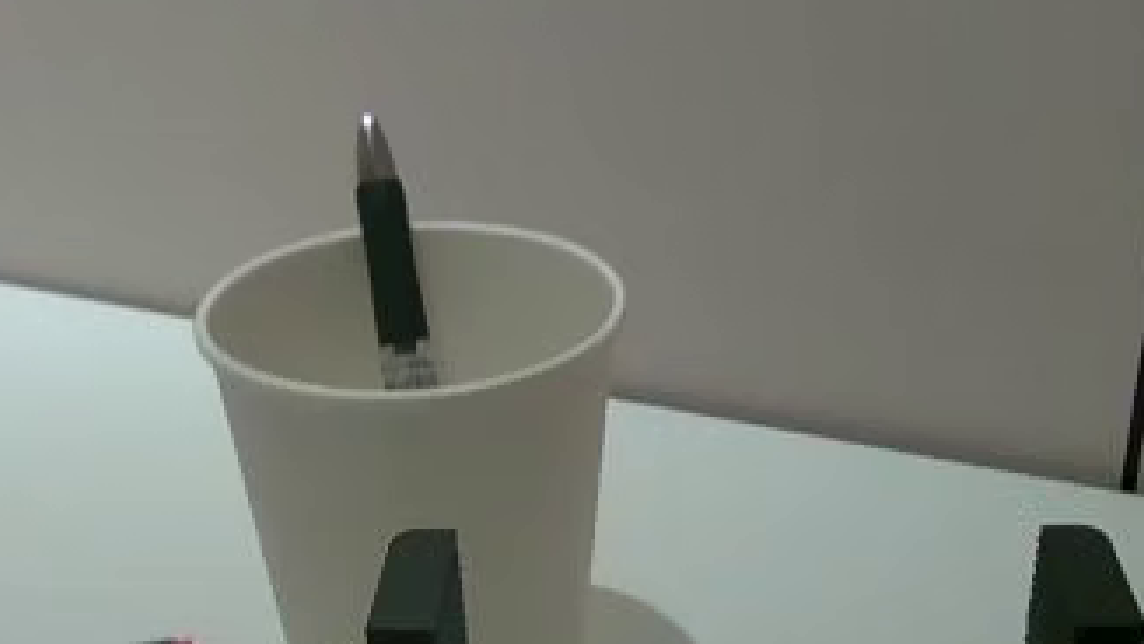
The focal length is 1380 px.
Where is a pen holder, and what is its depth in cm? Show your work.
Pixel: (488, 453)
Endpoints: (251, 493), (592, 532)
Size in pixels = √((592 - 251)² + (532 - 493)²) = 343 px
Real size ≈ 7.1 cm
Depth = focal length · real size / size in pixels = 1380 · 7.1 / 343 = 28.6 cm
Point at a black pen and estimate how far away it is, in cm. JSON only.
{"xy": [386, 225], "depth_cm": 31.8}
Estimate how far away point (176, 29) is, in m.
0.503
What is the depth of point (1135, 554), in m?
0.402
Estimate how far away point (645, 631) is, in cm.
36.9
